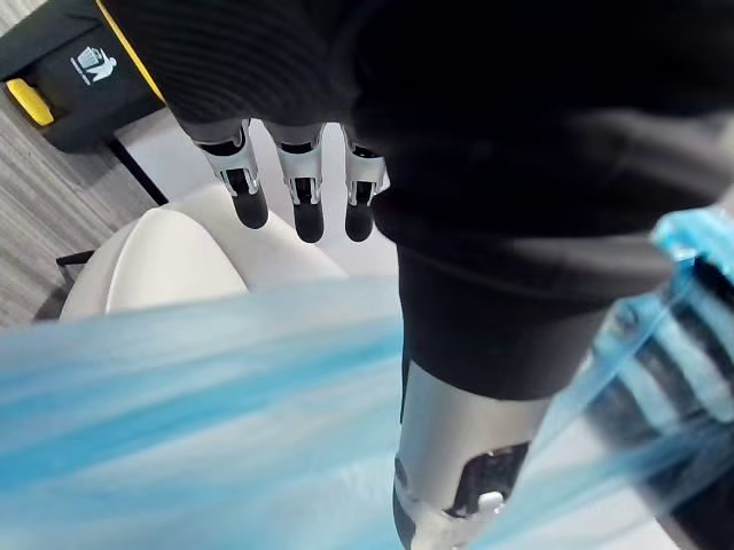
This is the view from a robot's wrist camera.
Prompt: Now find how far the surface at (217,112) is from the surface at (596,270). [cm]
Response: The vector from the surface at (596,270) to the surface at (217,112) has a length of 8.9 centimetres.

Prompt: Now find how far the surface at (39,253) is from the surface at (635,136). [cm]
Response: The vector from the surface at (635,136) to the surface at (39,253) has a length of 109.7 centimetres.

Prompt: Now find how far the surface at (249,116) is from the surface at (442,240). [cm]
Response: The vector from the surface at (442,240) to the surface at (249,116) has a length of 5.7 centimetres.

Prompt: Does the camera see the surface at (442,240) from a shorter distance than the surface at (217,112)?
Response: yes

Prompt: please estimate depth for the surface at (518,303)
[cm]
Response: In this image, the depth of the surface at (518,303) is roughly 5.9 centimetres.

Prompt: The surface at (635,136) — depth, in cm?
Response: The depth of the surface at (635,136) is 5.0 centimetres.

